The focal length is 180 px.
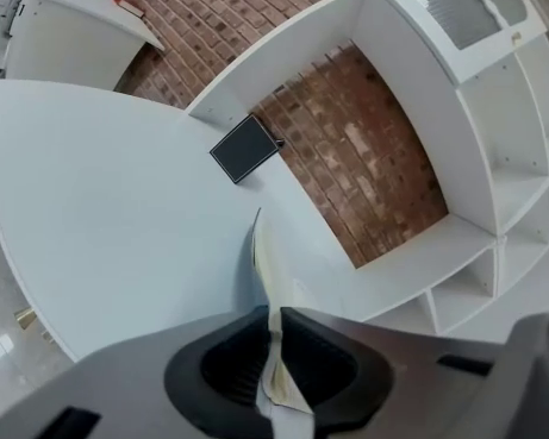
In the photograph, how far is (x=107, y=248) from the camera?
0.111 metres

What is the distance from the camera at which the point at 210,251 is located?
209mm

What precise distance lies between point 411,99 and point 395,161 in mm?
230

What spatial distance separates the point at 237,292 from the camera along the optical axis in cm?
20.8

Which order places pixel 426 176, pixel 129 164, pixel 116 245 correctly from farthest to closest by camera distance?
pixel 426 176, pixel 129 164, pixel 116 245

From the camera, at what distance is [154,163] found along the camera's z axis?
20.0 cm

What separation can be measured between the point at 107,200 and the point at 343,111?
67.9 centimetres

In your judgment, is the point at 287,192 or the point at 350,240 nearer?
the point at 287,192

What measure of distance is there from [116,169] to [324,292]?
0.500m

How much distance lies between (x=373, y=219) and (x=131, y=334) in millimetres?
746

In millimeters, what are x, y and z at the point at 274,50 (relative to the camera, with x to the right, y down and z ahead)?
(1, -375, 310)

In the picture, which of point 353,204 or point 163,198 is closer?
point 163,198

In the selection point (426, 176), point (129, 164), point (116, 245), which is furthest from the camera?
point (426, 176)

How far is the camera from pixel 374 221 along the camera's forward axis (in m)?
0.656

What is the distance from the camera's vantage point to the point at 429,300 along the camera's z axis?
1.301ft

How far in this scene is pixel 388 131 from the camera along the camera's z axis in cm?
53.9

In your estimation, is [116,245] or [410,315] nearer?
[116,245]

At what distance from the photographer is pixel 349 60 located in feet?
1.576

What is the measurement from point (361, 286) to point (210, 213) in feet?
1.810

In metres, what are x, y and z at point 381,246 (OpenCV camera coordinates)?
(0.446, 0.115, 0.683)

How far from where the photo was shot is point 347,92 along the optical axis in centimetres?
52.3

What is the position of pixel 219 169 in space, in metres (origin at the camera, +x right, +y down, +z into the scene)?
(-0.109, -0.100, 0.343)

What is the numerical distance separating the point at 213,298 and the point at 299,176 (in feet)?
1.841
